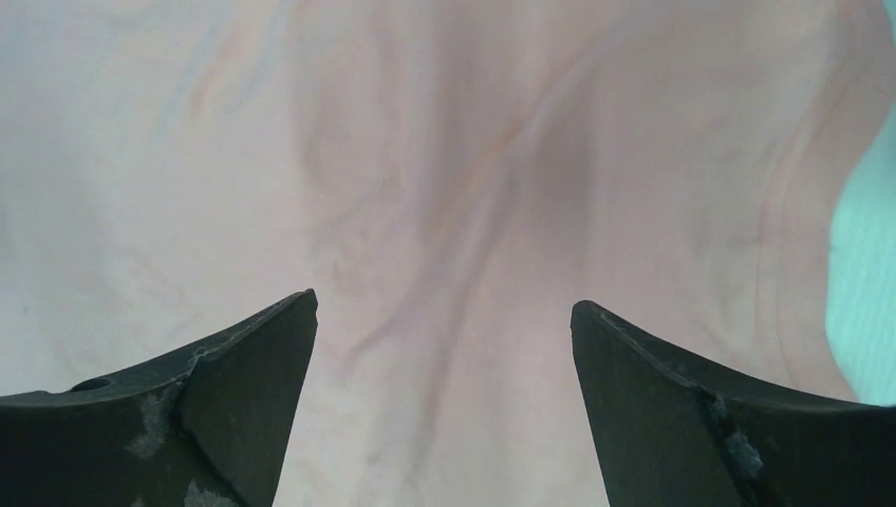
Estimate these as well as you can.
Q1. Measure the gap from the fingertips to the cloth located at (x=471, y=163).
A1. Around 4.1 inches, I'd say.

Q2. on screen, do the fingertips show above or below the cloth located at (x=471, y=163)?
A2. The fingertips appear below the cloth located at (x=471, y=163) in the picture.

